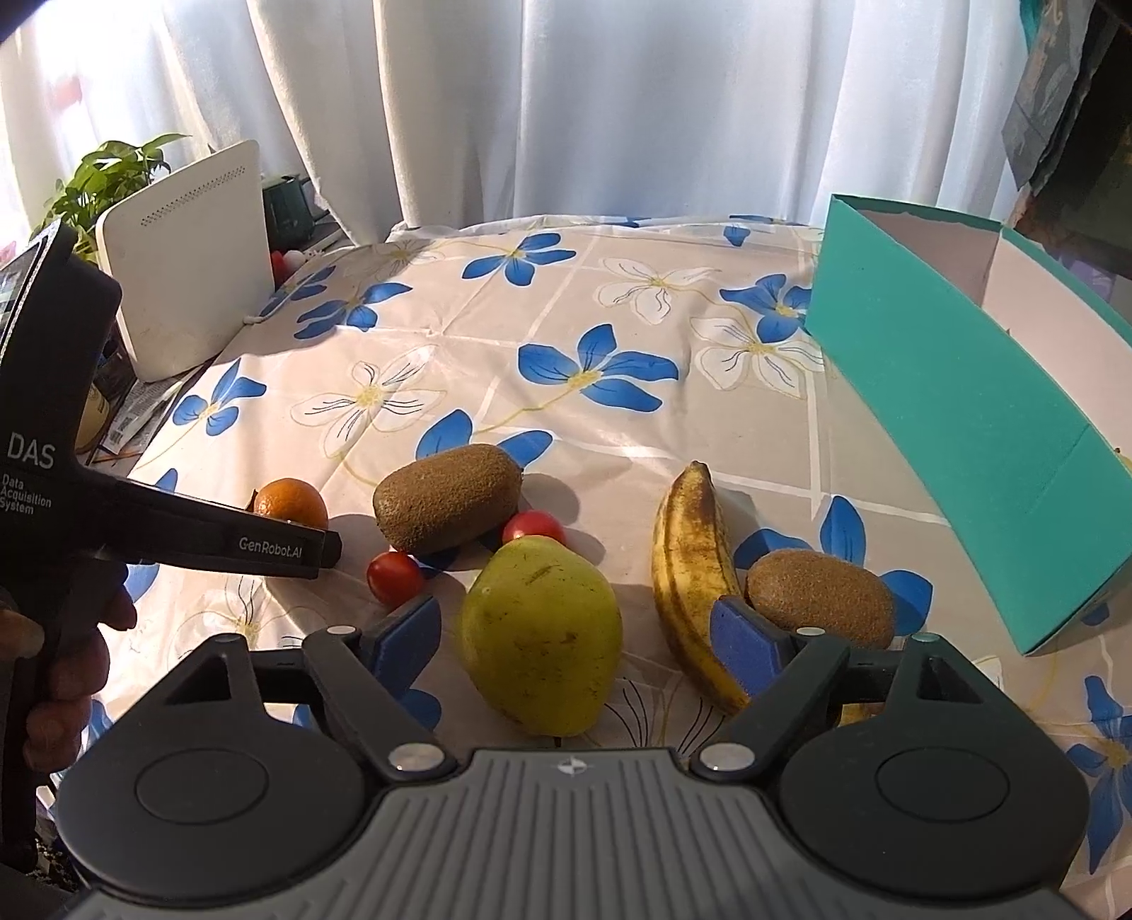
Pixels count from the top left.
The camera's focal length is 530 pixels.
Which way the teal cardboard box at pixel 992,365 moves to reach the kiwi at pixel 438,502, left or right in the image: left.
The smaller red fruit at pixel 395,579 lies, in relation to the teal cardboard box at pixel 992,365, on the left side of it in the image.
The vertical direction in the picture that takes the smaller red fruit at pixel 395,579 to the teal cardboard box at pixel 992,365 is up.
